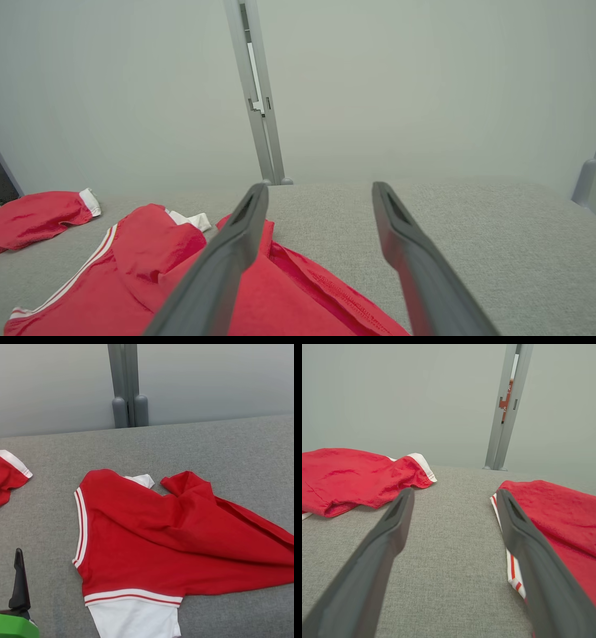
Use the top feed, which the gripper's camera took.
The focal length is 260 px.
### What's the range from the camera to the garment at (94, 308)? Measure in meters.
0.279 meters

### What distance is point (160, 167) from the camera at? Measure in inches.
34.8 inches

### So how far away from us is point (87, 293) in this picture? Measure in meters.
0.299 meters

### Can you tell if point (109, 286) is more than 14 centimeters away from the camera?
yes

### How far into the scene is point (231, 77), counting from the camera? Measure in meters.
0.742 meters

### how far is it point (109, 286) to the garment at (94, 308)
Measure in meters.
0.027 meters

